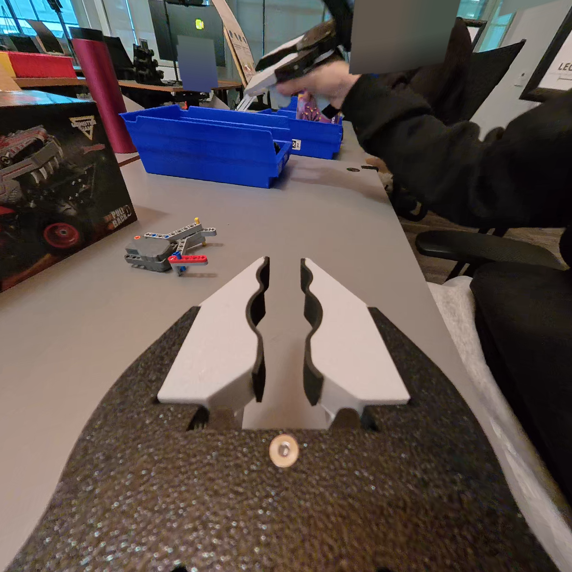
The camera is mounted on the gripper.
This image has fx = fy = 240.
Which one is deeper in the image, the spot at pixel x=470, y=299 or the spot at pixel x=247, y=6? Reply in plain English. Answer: The spot at pixel x=247, y=6, I'd say.
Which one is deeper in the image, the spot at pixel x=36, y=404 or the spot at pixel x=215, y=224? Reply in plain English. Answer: The spot at pixel x=215, y=224, I'd say.
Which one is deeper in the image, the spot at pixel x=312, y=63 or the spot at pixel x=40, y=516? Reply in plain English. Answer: The spot at pixel x=312, y=63, I'd say.
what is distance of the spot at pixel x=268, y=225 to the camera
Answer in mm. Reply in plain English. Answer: Depth: 375 mm.
